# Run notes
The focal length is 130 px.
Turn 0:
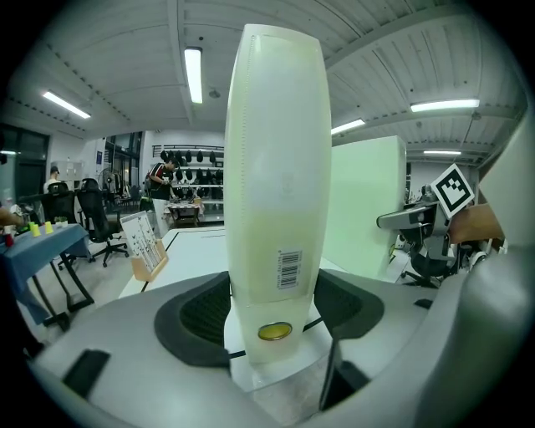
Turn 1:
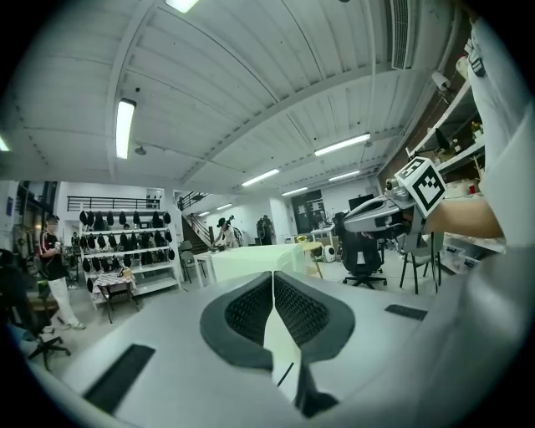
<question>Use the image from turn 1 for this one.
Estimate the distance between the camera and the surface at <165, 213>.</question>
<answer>approx. 2.44 m</answer>
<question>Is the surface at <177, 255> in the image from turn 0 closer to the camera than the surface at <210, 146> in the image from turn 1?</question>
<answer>yes</answer>
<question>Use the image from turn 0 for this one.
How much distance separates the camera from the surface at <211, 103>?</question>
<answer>approx. 2.20 m</answer>
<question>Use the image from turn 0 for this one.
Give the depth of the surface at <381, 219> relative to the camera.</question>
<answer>approx. 0.19 m</answer>
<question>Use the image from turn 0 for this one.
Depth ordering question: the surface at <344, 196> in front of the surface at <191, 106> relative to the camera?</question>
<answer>yes</answer>
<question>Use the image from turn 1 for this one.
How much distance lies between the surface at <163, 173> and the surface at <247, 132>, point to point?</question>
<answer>approx. 2.54 m</answer>
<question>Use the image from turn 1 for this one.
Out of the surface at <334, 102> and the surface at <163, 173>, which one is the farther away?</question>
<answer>the surface at <163, 173></answer>
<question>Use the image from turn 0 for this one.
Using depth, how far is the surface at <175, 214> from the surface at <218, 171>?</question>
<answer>approx. 1.40 m</answer>
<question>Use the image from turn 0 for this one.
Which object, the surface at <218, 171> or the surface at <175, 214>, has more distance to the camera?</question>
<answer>the surface at <218, 171></answer>
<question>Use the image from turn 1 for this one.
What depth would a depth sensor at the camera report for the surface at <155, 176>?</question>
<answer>approx. 2.71 m</answer>
